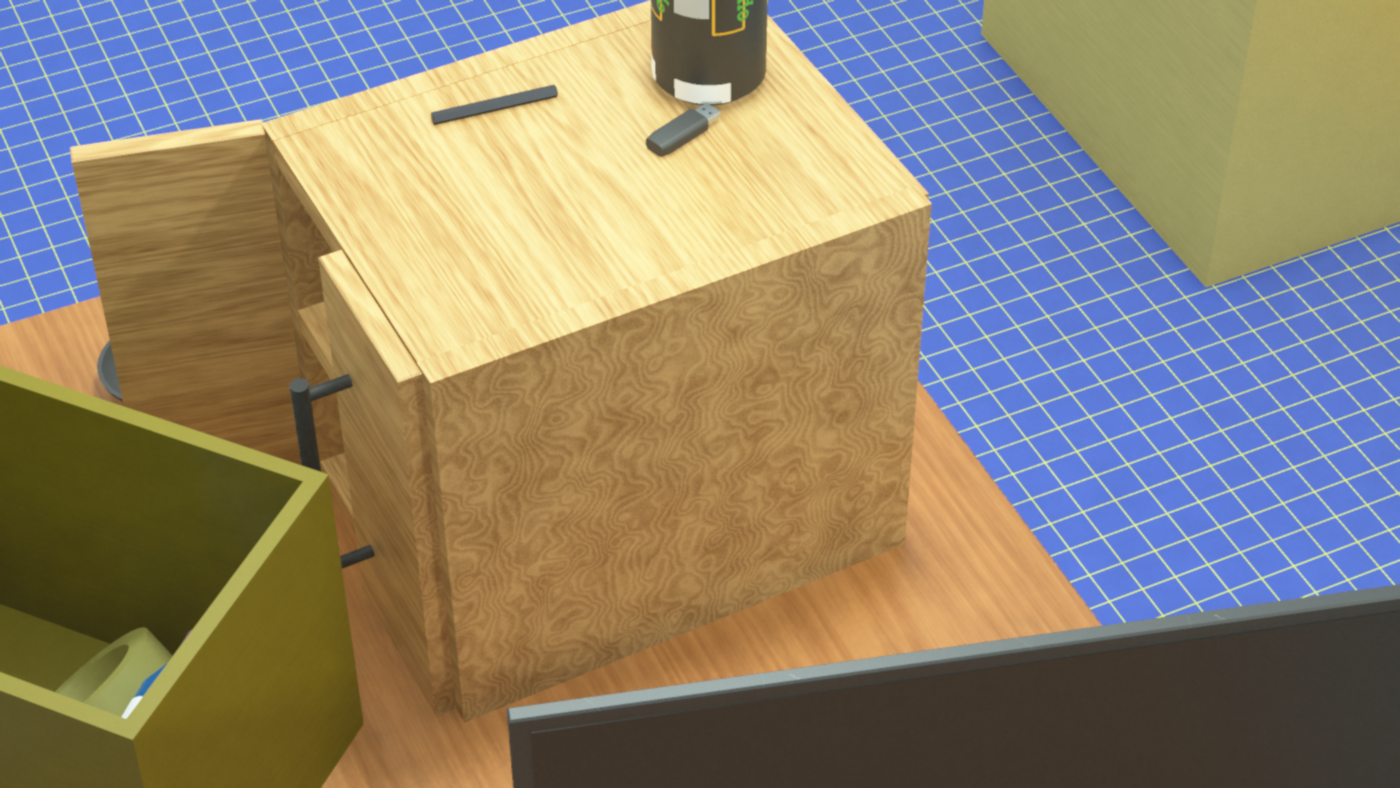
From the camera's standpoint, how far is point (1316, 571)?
2.882m

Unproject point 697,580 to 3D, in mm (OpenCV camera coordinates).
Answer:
(-2, 115, 1661)

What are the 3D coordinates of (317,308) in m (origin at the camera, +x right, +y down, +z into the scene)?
(-0.237, -0.053, 1.677)

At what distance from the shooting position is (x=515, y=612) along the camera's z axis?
1596 millimetres

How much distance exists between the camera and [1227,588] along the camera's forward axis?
2865 mm

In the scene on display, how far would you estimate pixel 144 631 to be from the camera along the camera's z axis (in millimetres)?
1594

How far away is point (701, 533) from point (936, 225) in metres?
1.695

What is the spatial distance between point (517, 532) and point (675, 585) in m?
0.143

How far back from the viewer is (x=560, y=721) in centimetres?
112.8

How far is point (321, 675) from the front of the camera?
1.557m

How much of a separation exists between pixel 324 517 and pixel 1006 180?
6.433 ft

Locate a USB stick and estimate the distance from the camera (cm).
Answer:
[681,130], 157.1 cm

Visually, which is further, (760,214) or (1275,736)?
(760,214)

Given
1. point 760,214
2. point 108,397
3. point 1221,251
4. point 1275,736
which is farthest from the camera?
point 1221,251

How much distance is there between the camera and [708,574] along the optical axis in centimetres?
166.3

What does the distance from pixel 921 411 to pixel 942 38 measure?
5.858ft

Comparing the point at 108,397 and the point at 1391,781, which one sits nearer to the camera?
the point at 1391,781

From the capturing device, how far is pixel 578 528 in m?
1.574
